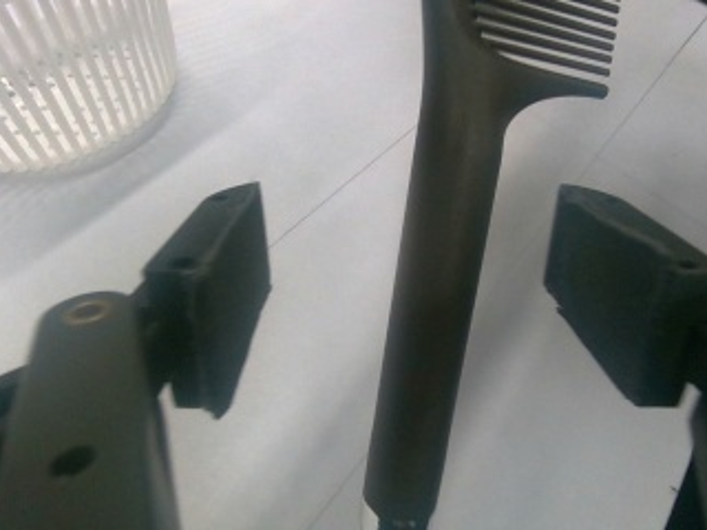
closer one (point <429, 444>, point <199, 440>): point <429, 444>
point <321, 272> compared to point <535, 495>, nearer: point <535, 495>
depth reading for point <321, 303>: 214 mm
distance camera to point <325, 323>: 210 mm
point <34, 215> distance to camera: 218 mm
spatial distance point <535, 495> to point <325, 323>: 109 mm
